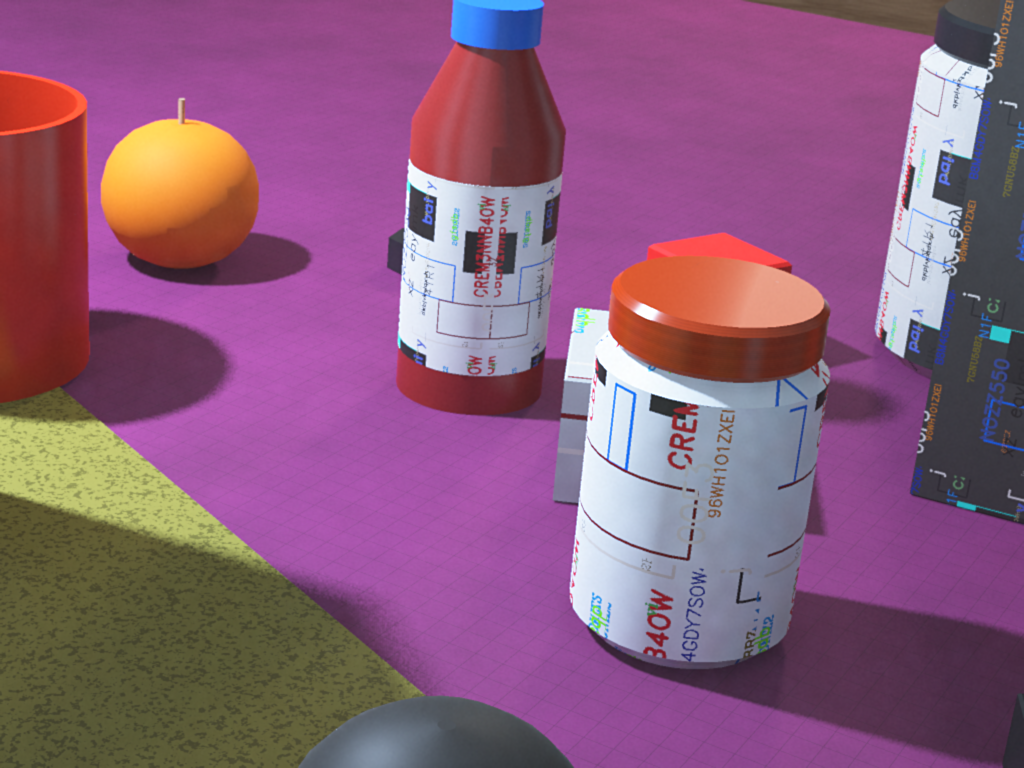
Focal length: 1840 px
- depth to the spot at pixel x=51, y=146 (centimetres): 59.5
- closest to lens, the bottle located at x=481, y=218 or the spot at pixel x=339, y=247: bottle located at x=481, y=218
- measured distance the jar located at x=699, y=459 to the bottle located at x=481, y=218 (centimetres): 17.3
- farther from camera (the spot at pixel x=568, y=279 vs the jar located at x=699, y=459): spot at pixel x=568, y=279
- farther from viewpoint the spot at pixel x=654, y=99 vs the spot at pixel x=920, y=127: spot at pixel x=654, y=99
- range to the spot at pixel x=42, y=85 (centimetres): 64.4
